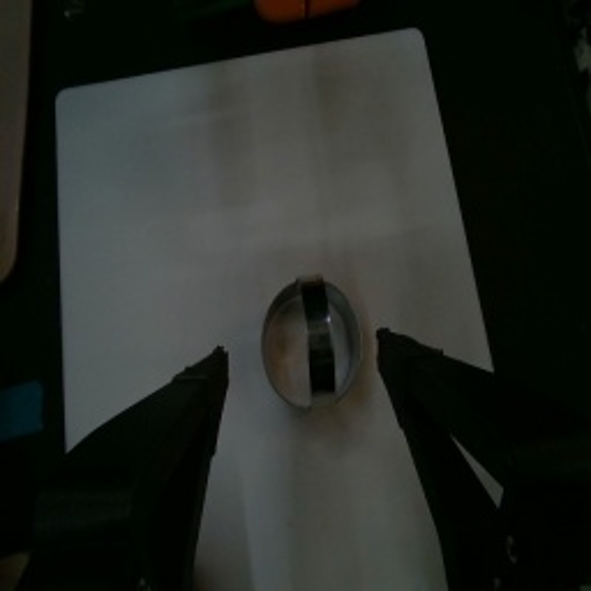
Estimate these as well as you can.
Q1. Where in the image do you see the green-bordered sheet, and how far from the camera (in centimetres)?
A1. no green-bordered sheet in this image

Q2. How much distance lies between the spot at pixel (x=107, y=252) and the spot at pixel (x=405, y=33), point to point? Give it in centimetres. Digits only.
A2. 26.7

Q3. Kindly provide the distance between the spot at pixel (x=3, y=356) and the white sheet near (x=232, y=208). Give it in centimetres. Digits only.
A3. 17.9

